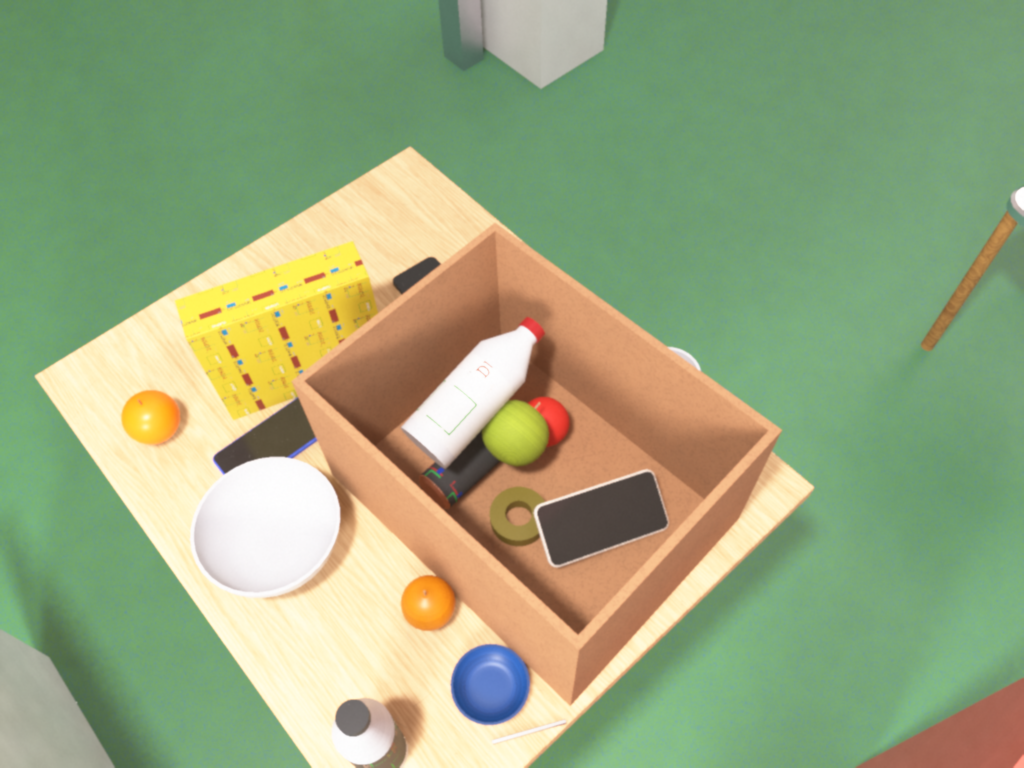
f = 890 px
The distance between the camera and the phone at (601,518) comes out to 1035 mm.
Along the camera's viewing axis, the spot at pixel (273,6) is 2693 mm out.
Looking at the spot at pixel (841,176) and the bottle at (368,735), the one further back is the spot at pixel (841,176).
